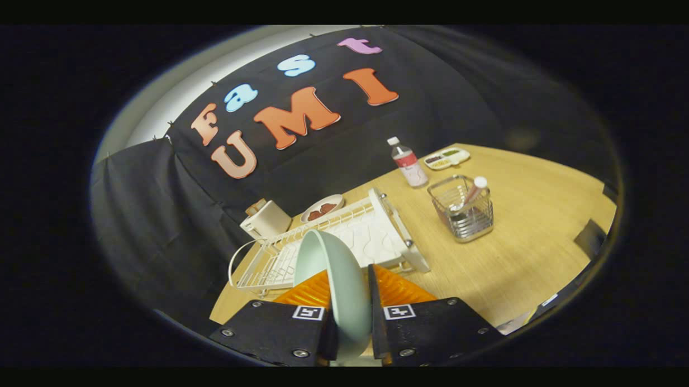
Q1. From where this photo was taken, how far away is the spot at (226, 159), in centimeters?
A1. The camera is separated from the spot at (226, 159) by 82.6 cm.

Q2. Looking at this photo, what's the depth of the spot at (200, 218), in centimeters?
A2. By my estimate, the spot at (200, 218) is 80.5 cm from the camera.

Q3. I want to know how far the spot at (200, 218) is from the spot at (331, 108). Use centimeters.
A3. The direct distance between the spot at (200, 218) and the spot at (331, 108) works out to 96.3 cm.

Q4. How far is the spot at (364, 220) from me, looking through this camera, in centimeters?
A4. The image puts the spot at (364, 220) at a depth of 46.5 cm.

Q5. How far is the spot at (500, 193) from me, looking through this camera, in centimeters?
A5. The range from the camera to the spot at (500, 193) is 26.9 cm.

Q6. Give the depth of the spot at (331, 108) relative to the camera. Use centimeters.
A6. The spot at (331, 108) lies at roughly 69.7 cm from the camera.

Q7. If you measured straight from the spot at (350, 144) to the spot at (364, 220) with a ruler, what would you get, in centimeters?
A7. The spot at (364, 220) lies at a distance from the spot at (350, 144) of about 43.3 cm.

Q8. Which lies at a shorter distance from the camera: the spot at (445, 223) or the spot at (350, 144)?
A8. Between the spot at (445, 223) and the spot at (350, 144), the one closer to the camera is the spot at (445, 223).

